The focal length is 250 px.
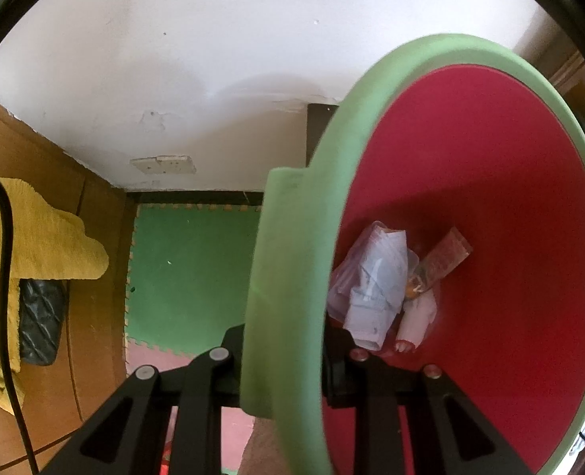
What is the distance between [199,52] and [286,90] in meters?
0.13

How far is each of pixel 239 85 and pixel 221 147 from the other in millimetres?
173

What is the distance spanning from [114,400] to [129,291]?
88.0 cm

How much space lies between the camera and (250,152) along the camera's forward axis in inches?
18.54

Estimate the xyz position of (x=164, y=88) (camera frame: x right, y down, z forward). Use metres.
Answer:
(-0.184, -0.217, 0.282)

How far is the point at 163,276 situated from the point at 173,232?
15.2 cm

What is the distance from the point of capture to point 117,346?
648 millimetres

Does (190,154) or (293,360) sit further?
(190,154)

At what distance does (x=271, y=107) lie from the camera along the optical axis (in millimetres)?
339

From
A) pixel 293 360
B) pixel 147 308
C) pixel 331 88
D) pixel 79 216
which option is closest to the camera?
pixel 293 360

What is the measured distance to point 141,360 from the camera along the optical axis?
710 millimetres

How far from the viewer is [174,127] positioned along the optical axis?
14.79 inches

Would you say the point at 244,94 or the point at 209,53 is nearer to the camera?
the point at 209,53

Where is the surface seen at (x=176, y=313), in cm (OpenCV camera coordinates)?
(-37.9, 25.0, 73.4)

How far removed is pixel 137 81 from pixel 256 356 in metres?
0.38

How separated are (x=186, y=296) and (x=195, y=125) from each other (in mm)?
557

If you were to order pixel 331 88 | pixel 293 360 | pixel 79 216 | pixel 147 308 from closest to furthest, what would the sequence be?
pixel 293 360
pixel 331 88
pixel 79 216
pixel 147 308

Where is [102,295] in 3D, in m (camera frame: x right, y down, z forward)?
(-0.576, 0.175, 0.583)

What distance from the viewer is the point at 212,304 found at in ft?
2.42

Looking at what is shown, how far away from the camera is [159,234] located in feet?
2.53

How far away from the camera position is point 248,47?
226 mm

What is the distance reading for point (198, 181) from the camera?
23.25 inches

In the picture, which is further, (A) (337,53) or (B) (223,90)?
(B) (223,90)
